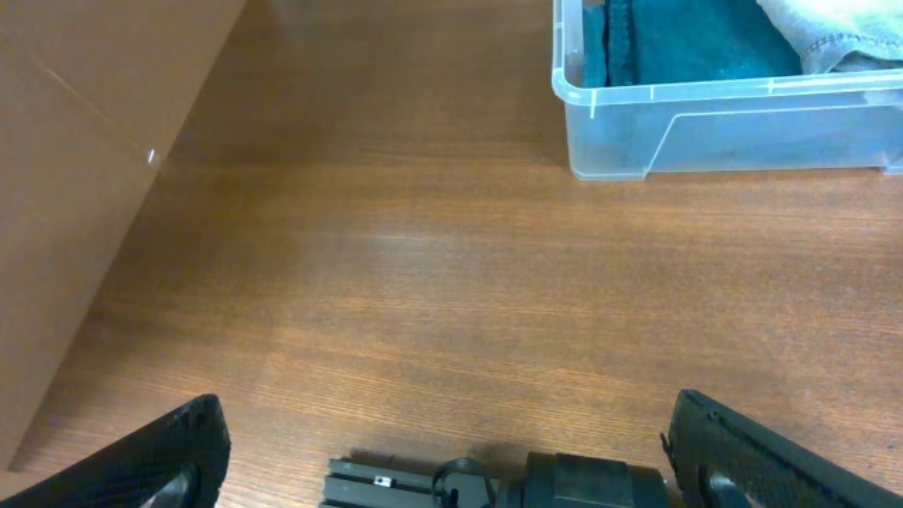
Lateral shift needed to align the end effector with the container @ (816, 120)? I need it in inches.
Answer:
Roughly 11.5 inches right.
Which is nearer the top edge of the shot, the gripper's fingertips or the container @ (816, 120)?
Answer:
The container @ (816, 120) is nearer the top of the shot than the gripper's fingertips.
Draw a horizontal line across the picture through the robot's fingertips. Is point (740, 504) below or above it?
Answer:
Point (740, 504) appears below the robot's fingertips in the picture.
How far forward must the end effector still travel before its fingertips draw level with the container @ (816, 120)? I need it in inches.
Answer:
12.0 inches in the pointing direction.
